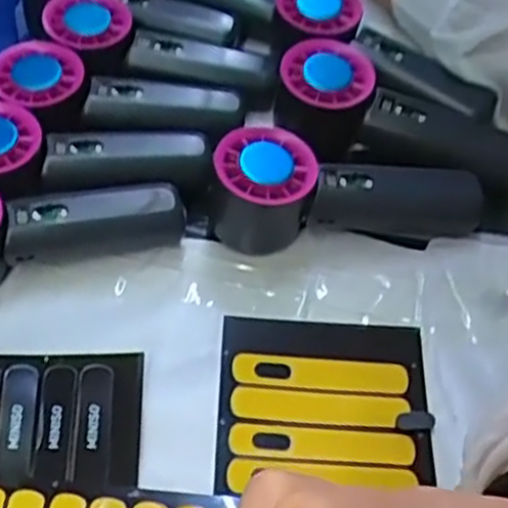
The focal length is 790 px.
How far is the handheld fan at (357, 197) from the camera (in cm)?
46.7
